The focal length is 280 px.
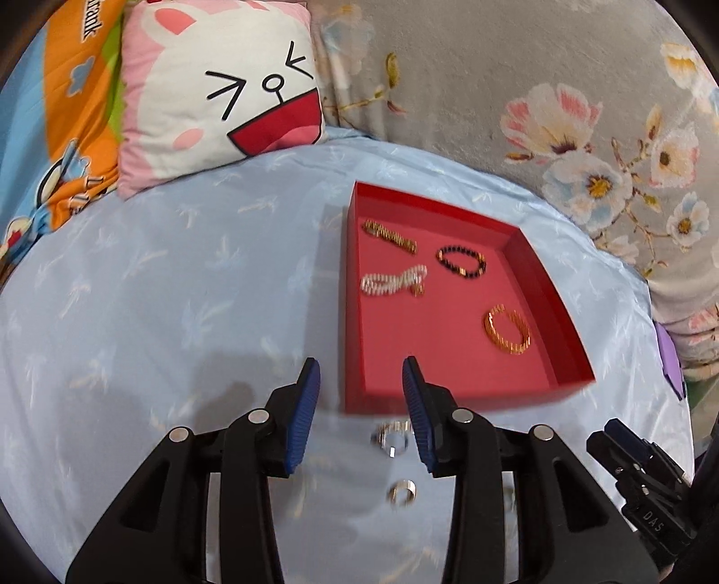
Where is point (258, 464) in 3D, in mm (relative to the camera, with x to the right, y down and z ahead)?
(-27, 46, 59)

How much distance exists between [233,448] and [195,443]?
1.8cm

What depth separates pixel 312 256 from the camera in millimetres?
269

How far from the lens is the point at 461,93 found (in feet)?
1.236

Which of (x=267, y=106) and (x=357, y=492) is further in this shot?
(x=267, y=106)

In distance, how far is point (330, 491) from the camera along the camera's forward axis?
0.141 meters

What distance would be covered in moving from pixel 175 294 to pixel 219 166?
0.786ft

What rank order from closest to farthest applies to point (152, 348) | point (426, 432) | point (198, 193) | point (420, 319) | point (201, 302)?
1. point (426, 432)
2. point (152, 348)
3. point (201, 302)
4. point (420, 319)
5. point (198, 193)

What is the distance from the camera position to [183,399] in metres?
0.151

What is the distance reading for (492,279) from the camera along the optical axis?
12.70 inches

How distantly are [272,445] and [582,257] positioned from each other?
0.587 meters

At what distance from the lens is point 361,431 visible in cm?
17.3

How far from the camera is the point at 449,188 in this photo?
0.427m

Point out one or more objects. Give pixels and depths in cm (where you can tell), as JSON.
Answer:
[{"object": "white pearl bracelet", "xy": [393, 280]}, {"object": "cartoon cat pillow", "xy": [215, 89], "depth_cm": 25.4}, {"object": "gold bangle", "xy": [507, 329]}, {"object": "black bead bracelet", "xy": [461, 262]}, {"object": "gold chain bracelet", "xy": [390, 235]}, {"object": "red tray", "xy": [552, 297], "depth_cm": 27.0}]

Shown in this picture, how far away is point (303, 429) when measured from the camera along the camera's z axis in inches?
3.43

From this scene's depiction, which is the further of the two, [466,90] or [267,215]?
[466,90]

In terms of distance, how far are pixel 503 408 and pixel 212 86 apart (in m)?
0.487

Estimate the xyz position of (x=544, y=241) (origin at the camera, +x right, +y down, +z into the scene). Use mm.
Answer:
(337, -92, 416)
